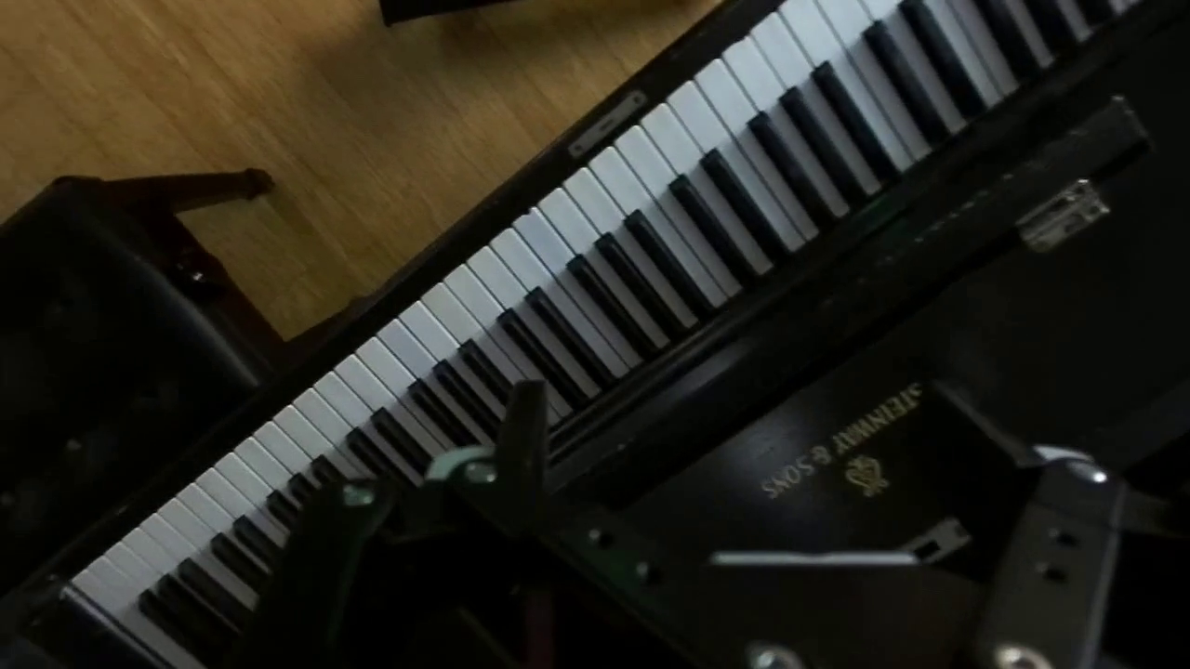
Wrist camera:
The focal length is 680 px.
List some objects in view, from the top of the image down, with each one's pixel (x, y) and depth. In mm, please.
1. black piano: [746, 290]; 519 mm
2. black leather piano bench: [123, 340]; 835 mm

